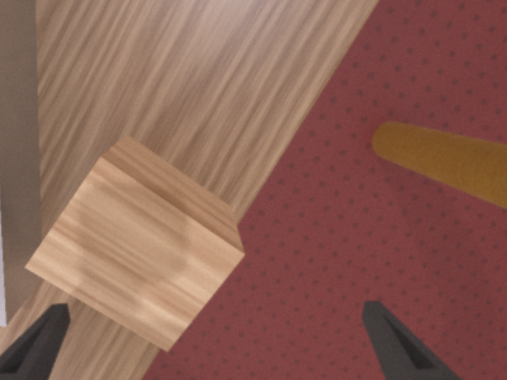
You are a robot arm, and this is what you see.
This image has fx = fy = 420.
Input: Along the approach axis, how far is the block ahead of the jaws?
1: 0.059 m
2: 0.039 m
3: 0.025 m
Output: 1
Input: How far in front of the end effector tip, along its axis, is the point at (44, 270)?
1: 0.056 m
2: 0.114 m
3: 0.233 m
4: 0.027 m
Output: 1
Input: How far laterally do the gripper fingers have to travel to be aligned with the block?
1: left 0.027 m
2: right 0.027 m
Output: 1
